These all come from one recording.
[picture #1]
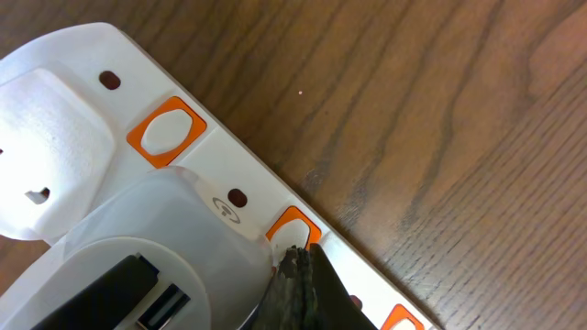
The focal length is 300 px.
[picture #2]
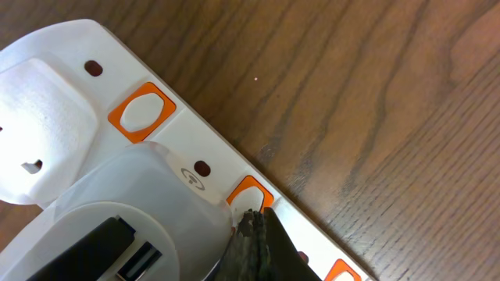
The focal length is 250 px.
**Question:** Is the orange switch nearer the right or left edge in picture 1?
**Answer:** left

